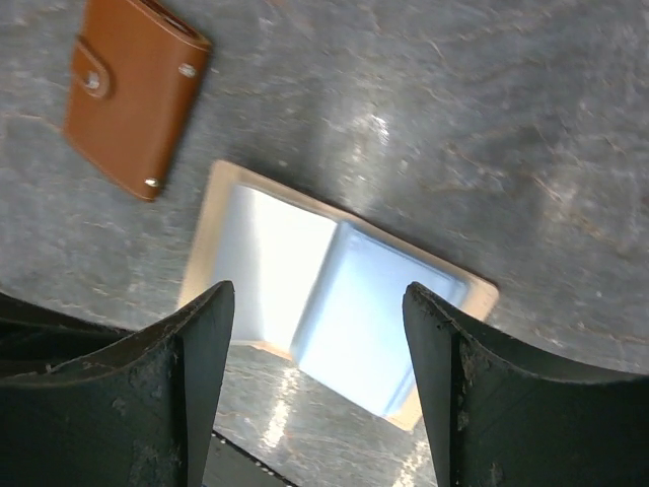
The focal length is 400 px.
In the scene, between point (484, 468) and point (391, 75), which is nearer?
point (484, 468)

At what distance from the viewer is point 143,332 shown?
9.7cm

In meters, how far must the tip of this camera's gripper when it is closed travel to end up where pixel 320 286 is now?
0.068

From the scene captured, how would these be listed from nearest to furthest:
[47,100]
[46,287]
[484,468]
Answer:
[484,468] < [47,100] < [46,287]

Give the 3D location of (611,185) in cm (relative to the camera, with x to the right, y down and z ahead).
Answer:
(11.5, -2.4, 15.7)

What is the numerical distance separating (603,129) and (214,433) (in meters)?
0.315

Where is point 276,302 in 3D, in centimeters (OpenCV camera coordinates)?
(-2.7, 3.4, 23.2)

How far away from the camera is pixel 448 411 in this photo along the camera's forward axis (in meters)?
0.099

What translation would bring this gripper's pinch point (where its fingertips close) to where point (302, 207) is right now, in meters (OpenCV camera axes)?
(-0.008, -0.037, 0.058)

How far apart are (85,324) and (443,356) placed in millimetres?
139

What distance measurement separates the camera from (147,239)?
27.5 cm

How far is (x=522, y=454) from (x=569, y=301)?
134 mm

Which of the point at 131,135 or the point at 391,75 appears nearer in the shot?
the point at 391,75

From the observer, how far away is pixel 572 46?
149 millimetres

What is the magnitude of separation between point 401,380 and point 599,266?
0.361 ft

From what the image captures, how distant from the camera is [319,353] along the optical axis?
229 mm

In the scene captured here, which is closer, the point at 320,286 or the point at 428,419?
the point at 428,419

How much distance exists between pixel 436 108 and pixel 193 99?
0.135 meters

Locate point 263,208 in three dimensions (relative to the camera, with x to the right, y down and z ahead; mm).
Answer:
(-32, -20, 215)

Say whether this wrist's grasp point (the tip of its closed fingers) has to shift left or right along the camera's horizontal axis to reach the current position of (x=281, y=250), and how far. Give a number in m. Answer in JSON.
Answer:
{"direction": "left", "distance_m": 0.021}

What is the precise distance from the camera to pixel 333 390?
24.6 cm

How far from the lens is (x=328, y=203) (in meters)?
0.210

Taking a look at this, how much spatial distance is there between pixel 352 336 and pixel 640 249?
0.135 m

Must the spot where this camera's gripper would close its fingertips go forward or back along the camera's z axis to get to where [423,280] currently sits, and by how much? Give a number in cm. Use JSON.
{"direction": "forward", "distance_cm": 4.0}

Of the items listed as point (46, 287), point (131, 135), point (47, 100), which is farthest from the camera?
point (46, 287)

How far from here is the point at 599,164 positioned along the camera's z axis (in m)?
0.156

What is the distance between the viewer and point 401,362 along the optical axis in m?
0.211
